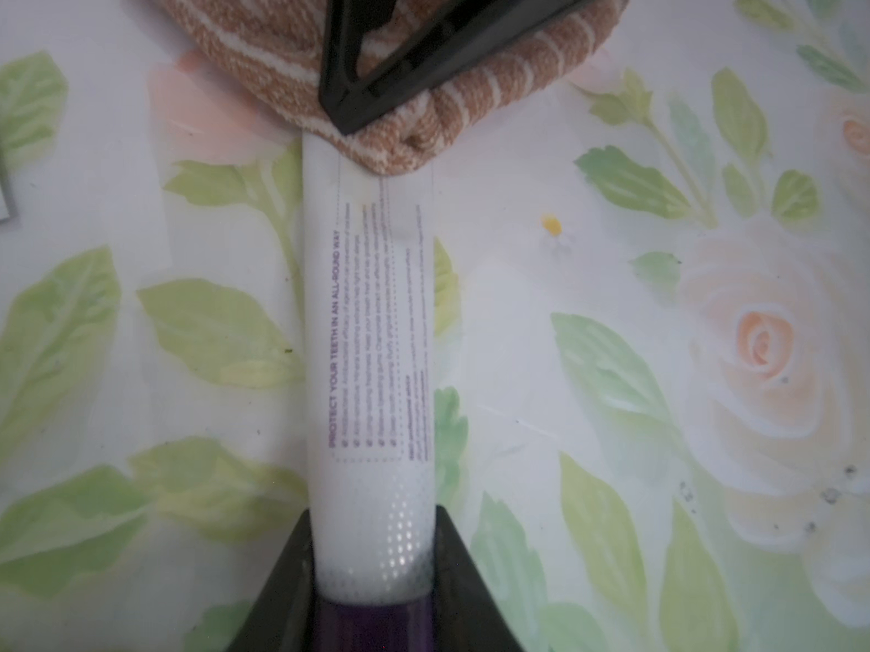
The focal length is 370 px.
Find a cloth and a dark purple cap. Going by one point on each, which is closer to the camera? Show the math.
Cloth: pixel (261, 37), depth ≈ 11.6 cm
Dark purple cap: pixel (360, 634), depth ≈ 7.0 cm
Compare the depths: 7.0 < 11.6
Closer: dark purple cap
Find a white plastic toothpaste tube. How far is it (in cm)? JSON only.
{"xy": [368, 229], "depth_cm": 10.8}
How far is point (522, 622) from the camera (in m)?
0.101
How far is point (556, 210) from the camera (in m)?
0.141
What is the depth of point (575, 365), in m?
0.125
